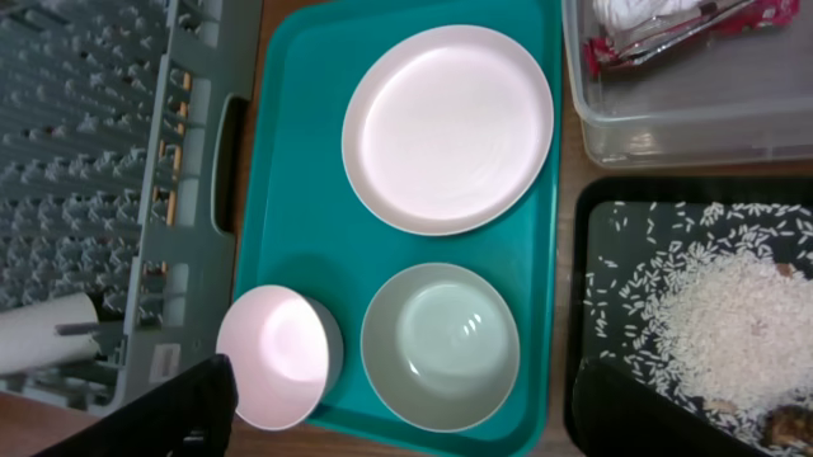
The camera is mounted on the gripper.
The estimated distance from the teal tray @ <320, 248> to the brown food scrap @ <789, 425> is 36.5 centimetres.
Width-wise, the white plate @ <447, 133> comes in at 18.6 centimetres.
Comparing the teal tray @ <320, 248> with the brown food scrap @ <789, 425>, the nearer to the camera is the brown food scrap.
